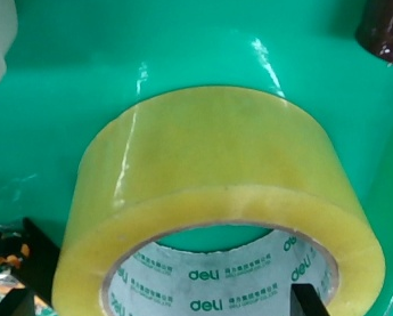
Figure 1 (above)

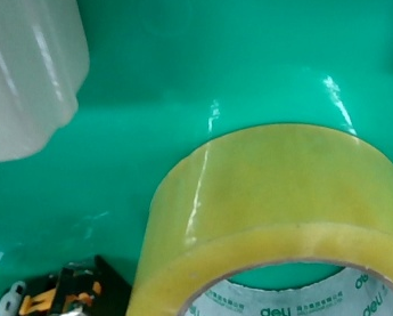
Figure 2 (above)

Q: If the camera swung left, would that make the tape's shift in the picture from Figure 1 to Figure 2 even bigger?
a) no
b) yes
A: b) yes
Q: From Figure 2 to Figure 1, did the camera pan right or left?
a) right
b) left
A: a) right
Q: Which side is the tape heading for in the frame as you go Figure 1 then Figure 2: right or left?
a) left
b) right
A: b) right
